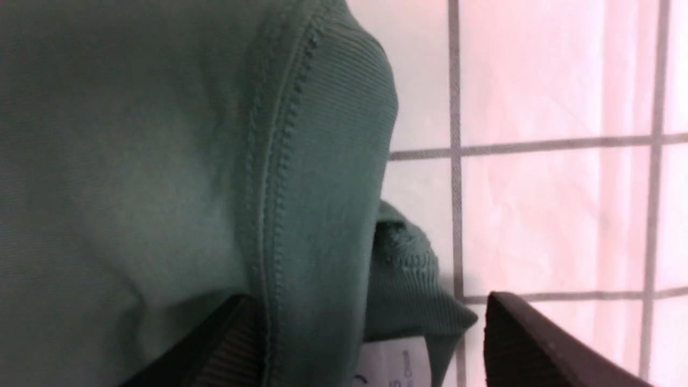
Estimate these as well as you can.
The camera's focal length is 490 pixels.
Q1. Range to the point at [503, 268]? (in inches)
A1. Approximately 5.0 in.

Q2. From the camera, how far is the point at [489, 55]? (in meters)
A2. 0.117 m or so.

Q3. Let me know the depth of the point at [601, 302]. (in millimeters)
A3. I'd say 128 mm.

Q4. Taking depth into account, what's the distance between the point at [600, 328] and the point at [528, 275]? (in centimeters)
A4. roughly 2.5 cm

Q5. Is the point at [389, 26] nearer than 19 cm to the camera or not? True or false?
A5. True

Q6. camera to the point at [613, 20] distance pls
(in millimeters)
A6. It's 114 mm away.

